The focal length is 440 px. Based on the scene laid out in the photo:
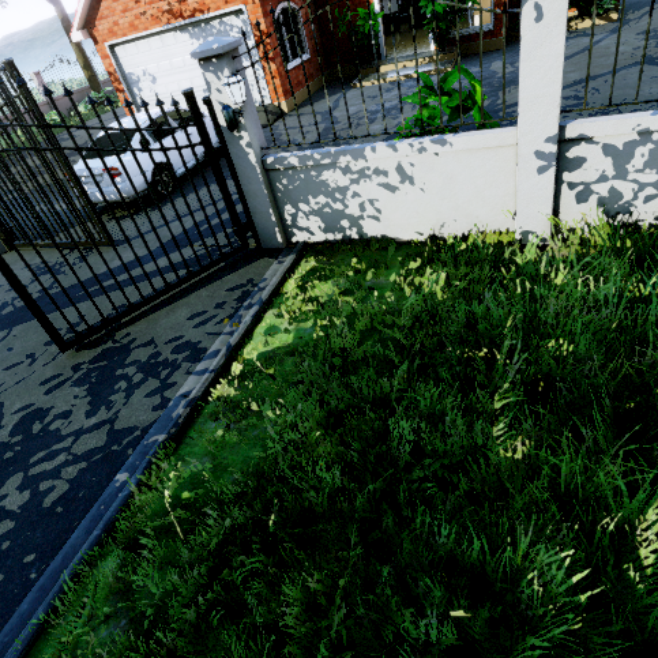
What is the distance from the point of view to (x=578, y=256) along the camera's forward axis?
4.28m

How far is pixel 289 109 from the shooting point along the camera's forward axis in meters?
12.4

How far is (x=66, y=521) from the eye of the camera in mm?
3450

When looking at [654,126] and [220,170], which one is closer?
[654,126]

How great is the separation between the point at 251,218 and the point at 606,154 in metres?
4.17

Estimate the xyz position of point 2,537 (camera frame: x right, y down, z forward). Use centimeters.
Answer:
(-249, 157, 344)

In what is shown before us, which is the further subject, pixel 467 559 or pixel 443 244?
pixel 443 244

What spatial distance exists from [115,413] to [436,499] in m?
3.03

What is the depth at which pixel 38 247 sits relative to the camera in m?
7.94

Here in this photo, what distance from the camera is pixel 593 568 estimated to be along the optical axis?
2.52 m

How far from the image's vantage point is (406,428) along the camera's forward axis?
325cm

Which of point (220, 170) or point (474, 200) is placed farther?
point (220, 170)

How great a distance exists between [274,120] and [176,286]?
828 cm

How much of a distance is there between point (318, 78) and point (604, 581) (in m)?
15.4

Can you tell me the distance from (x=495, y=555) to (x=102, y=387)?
3.86 meters

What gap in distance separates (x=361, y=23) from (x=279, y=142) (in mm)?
5494

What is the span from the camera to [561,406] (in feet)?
10.2

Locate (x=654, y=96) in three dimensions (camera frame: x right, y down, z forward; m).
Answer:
(5.65, -4.06, 7.30)

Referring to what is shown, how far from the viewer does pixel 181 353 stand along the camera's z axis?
185 inches

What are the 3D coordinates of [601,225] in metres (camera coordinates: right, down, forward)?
(2.80, -1.08, 4.45)

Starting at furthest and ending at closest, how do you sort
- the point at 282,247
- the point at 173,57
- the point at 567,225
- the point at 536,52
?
the point at 173,57 > the point at 282,247 > the point at 567,225 > the point at 536,52

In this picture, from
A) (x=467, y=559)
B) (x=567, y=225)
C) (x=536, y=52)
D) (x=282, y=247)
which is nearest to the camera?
(x=467, y=559)

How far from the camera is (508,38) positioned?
1347 cm
